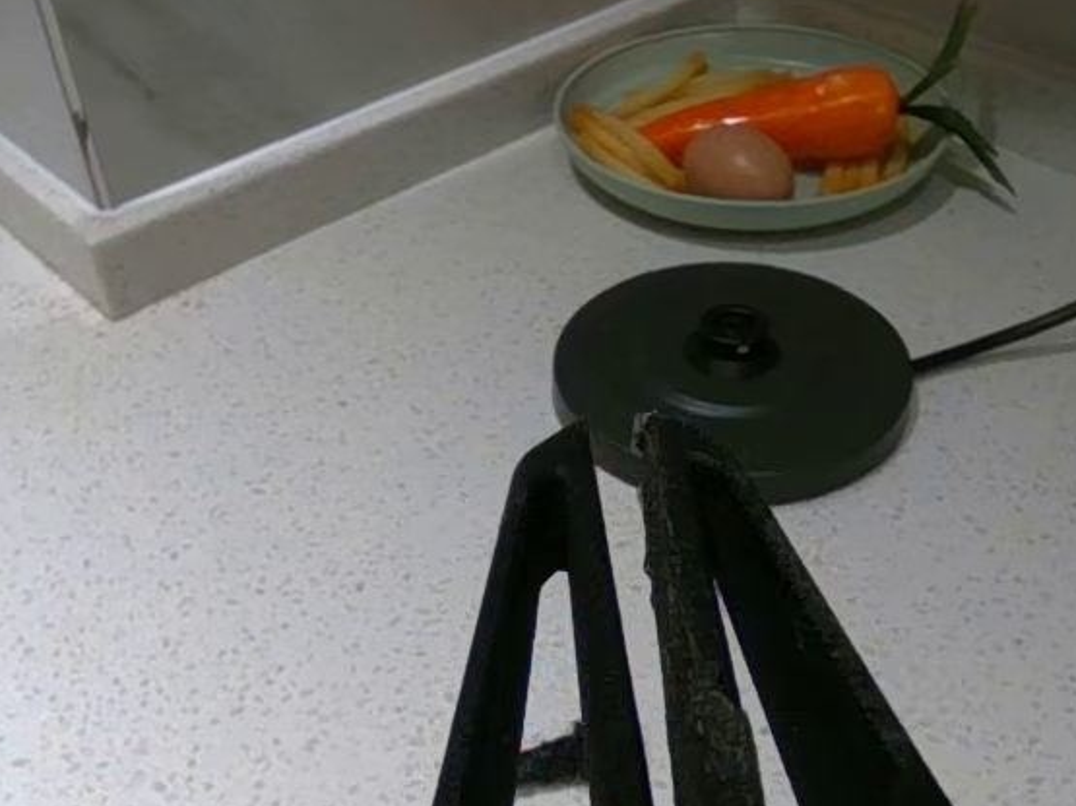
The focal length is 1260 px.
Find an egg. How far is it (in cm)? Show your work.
Position in the image: (737, 167)
Edge pixels: (683, 163), (791, 163)
Size in the image = 791 - 683 = 108 px
Real size: about 4.9 cm
Distance from the camera = focal length * real size / size in the image = 1260 * 4.9 / 108 = 57.2 cm
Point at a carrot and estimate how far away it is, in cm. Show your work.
Position in the image: (824, 115)
Edge pixels: (647, 136), (897, 108)
Size in the image = sqrt((897 - 647)^2 + (136 - 108)^2) = 252 px
Real size: about 11.6 cm
Distance from the camera = focal length * real size / size in the image = 1260 * 11.6 / 252 = 58.0 cm
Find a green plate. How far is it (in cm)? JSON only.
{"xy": [747, 47], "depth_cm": 65.6}
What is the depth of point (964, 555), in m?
0.43
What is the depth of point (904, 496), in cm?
44.7
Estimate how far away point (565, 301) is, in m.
0.55
